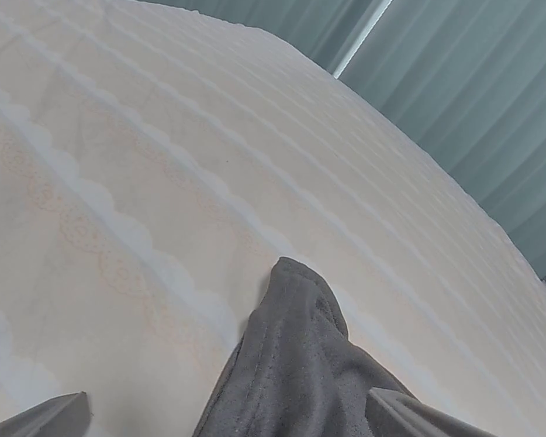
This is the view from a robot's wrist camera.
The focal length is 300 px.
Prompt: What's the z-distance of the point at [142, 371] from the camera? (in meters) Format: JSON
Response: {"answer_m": 0.096}

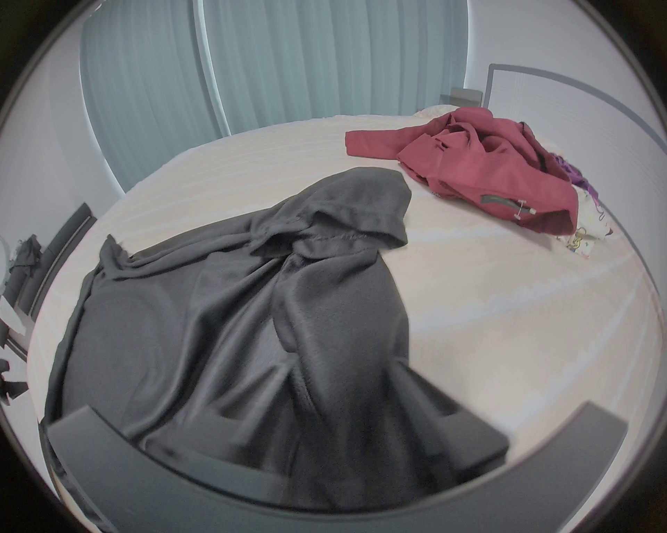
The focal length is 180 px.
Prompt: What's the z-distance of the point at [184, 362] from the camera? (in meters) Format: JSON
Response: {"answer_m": 0.087}

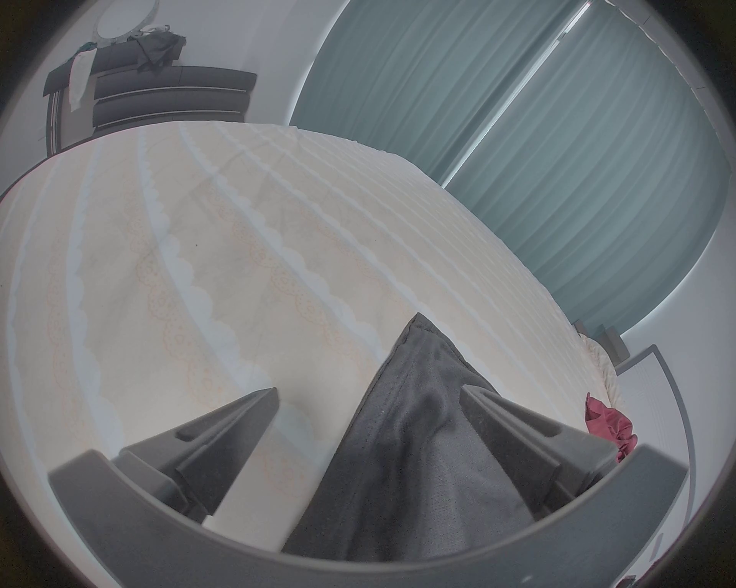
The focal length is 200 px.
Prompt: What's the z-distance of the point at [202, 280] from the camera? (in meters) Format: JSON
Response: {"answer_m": 0.104}

